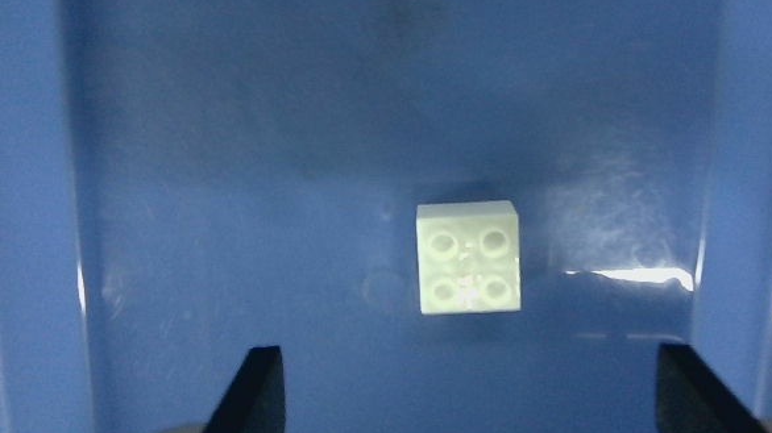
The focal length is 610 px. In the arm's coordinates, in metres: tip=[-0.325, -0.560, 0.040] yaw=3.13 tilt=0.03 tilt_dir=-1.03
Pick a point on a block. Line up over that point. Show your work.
Block: at (467, 242)
Going straight down, the gripper lands at: (466, 304)
Offset right in the image ≈ 0.001 m
Offset up in the image ≈ 0.020 m
Image right, in the arm's axes = (cos(yaw), sin(yaw)) = (cos(3.13), sin(3.13)) = (-1.000, 0.012)
Image up, in the arm's axes = (-sin(yaw), cos(yaw)) = (-0.012, -1.000)
Move = offset right * image right + offset up * image up = 0.001 * (-1.000, 0.012) + 0.020 * (-0.012, -1.000) = (-0.001, -0.020) m
New position = tip + move = (-0.325, -0.560) + (-0.001, -0.020) = (-0.326, -0.580) m
Distance to move = sqrt((-0.001)^2 + (-0.020)^2) = 0.02002 m
Lined up already (within 0.02 m)? 0.02002 >= 0.02, so no
